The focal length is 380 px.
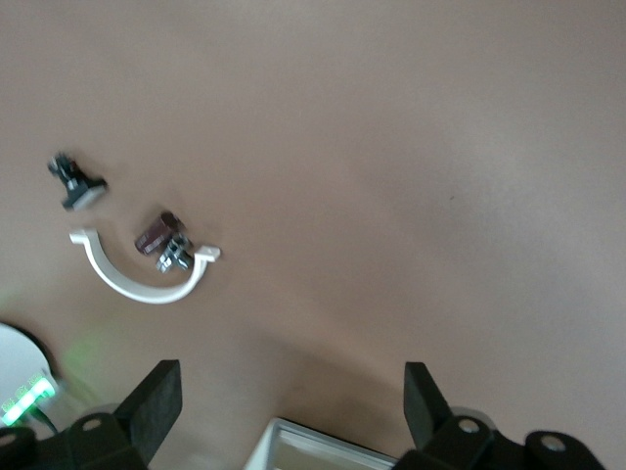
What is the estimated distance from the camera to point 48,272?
1.816 ft

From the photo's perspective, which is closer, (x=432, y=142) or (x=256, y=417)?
(x=432, y=142)

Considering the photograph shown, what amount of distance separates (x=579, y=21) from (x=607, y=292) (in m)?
0.33

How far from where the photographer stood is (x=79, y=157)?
471mm

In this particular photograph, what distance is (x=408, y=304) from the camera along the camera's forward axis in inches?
20.69

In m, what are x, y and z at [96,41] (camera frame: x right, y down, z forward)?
(-0.240, -0.215, 0.410)

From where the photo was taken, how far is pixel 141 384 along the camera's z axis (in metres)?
0.13

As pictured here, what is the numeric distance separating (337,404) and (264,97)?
19.13 inches

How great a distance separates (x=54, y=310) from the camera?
585 mm

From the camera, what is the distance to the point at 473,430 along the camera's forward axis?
102 millimetres

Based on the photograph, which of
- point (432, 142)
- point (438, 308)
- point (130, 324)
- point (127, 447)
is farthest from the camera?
point (130, 324)

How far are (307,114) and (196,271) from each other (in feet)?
0.82

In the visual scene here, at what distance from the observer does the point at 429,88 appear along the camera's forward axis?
40.3 cm

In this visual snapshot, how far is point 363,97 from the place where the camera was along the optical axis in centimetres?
41.3

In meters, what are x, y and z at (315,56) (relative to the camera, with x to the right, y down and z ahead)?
(-0.001, -0.193, 0.399)

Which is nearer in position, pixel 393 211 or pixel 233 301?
pixel 393 211

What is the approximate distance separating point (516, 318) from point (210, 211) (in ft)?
1.44
